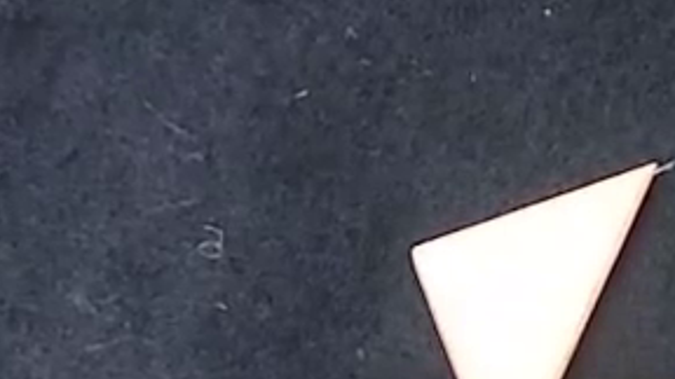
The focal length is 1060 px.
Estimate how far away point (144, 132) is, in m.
0.152
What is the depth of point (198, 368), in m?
0.150
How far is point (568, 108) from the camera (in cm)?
15.2
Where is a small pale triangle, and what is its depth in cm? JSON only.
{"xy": [528, 307], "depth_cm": 15.0}
